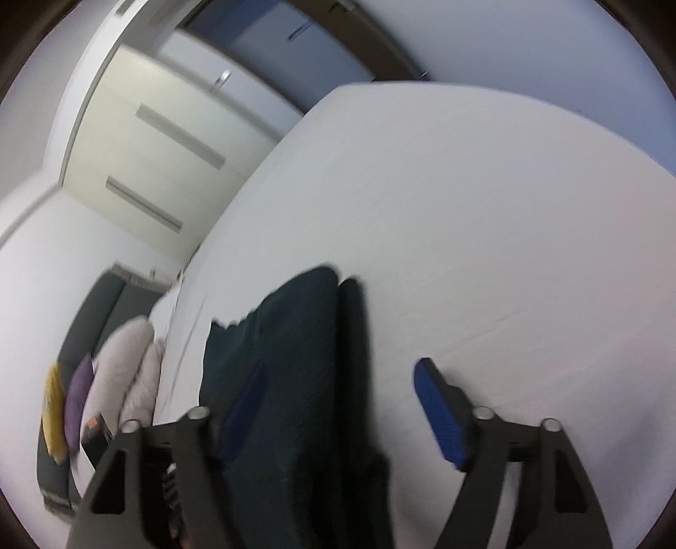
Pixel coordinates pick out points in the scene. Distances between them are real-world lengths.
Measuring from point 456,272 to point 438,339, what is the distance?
0.179 feet

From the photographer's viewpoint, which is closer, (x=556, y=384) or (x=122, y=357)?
(x=556, y=384)

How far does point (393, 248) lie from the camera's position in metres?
0.254

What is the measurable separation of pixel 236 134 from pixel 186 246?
4.238 feet

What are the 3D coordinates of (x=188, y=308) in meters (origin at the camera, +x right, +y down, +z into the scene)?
(-0.675, 0.078, 1.017)

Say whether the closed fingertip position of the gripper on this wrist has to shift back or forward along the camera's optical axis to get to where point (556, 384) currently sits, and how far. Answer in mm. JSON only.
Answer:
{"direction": "back", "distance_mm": 30}

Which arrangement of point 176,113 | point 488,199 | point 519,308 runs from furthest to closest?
point 176,113
point 488,199
point 519,308

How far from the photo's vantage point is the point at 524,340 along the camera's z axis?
127 millimetres

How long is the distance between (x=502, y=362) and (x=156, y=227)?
2.951 meters

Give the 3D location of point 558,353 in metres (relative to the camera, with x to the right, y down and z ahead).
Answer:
(0.122, 0.036, 0.107)

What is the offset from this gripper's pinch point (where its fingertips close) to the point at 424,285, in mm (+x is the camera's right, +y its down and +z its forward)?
(66, -40, 76)

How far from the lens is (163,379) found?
0.883m

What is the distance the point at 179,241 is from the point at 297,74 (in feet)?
7.550

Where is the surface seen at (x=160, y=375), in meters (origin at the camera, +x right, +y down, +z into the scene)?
(-0.826, 0.387, 0.943)

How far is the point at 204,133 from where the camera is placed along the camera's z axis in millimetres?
1773

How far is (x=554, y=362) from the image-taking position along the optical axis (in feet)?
0.350

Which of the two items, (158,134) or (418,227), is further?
(158,134)

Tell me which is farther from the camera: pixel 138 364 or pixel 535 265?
pixel 138 364

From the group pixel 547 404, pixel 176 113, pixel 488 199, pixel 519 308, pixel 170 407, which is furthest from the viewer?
pixel 176 113

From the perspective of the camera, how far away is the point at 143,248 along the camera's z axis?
218.0 centimetres

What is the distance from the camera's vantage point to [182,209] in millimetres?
2161

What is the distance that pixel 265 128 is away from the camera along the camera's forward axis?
2068 millimetres

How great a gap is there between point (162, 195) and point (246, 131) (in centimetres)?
102.6

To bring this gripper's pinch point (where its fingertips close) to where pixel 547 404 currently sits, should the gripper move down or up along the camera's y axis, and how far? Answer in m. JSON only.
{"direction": "down", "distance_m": 0.025}

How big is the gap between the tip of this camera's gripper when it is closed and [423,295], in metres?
0.102

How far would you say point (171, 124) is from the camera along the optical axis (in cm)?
158.9

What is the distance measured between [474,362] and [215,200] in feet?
8.616
